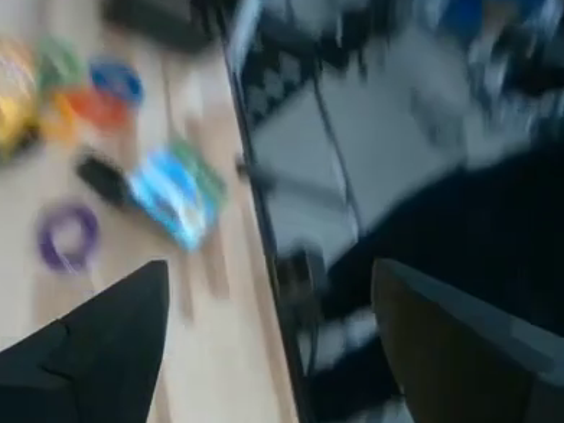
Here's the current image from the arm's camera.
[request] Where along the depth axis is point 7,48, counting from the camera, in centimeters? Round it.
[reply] 34 cm.
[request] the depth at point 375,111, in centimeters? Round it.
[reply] 328 cm.
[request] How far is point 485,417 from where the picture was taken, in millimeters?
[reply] 72 mm.
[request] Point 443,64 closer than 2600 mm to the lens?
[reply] No.
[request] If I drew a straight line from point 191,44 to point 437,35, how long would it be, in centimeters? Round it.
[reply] 385 cm.
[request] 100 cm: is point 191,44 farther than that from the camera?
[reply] No.
